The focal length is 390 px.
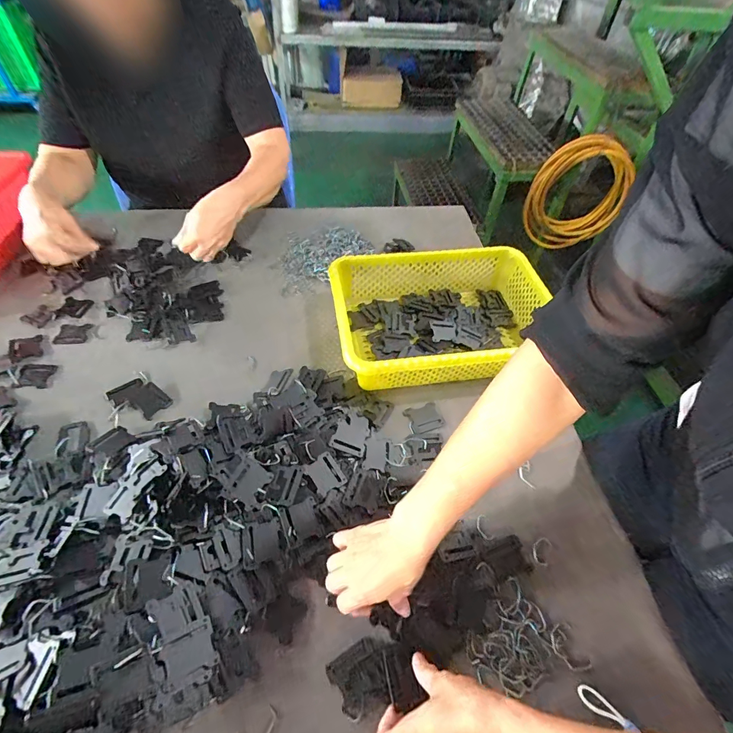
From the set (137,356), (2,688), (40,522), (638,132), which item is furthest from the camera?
(638,132)

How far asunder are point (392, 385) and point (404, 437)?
0.290 ft

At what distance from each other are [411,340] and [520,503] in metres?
0.306

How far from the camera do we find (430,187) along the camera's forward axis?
2121mm

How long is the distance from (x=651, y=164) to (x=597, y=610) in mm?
451

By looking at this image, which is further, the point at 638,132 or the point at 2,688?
the point at 638,132

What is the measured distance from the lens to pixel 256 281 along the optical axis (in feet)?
2.576

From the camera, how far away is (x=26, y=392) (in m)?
0.583

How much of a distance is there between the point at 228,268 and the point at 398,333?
377mm

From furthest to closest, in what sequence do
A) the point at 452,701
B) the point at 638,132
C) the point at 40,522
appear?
the point at 638,132 → the point at 40,522 → the point at 452,701

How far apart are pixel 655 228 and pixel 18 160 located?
41.54 inches

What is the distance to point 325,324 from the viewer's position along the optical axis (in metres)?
0.713

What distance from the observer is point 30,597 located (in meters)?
0.408

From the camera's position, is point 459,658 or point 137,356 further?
point 137,356

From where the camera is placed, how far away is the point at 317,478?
1.663 feet

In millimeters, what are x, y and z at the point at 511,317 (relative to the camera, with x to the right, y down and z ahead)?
(272, -92, 735)

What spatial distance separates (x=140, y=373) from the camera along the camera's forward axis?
607 millimetres

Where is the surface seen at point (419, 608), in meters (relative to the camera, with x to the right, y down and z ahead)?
(0.058, 0.265, 0.429)

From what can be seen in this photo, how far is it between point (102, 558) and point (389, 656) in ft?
1.105

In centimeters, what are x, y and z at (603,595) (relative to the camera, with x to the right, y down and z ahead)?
(26.9, 26.0, 44.5)

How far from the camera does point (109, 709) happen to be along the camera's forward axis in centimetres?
35.0

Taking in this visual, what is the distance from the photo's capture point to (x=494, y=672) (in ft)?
1.312
